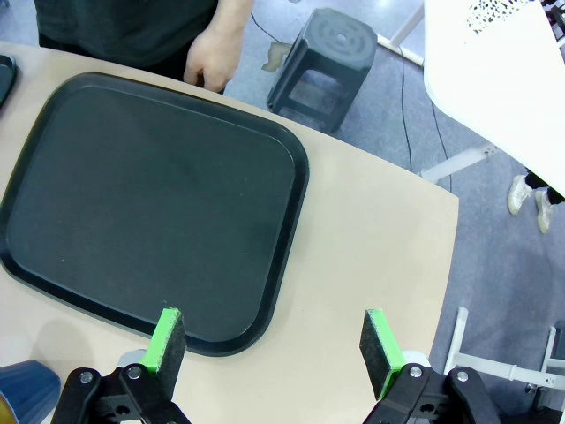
dist the spot at (x=342, y=116) to the spot at (x=57, y=93)? In cm, please. Tell me briefly.
Just about 106.0 cm.
the depth at the spot at (x=428, y=100)? In cm, please. Tell me briefly.
About 152.8 cm.
what depth is the spot at (x=372, y=193) at
In cm, please. Tell me briefly.
39.2 cm.
How far away does the spot at (x=538, y=359) sit from the point where this was shot? In cm, please. Tell me briefly.
Maybe 144.6 cm.
nearer the camera? the spot at (x=365, y=163) or the spot at (x=35, y=264)
Tell me briefly.
The closer one is the spot at (x=35, y=264).
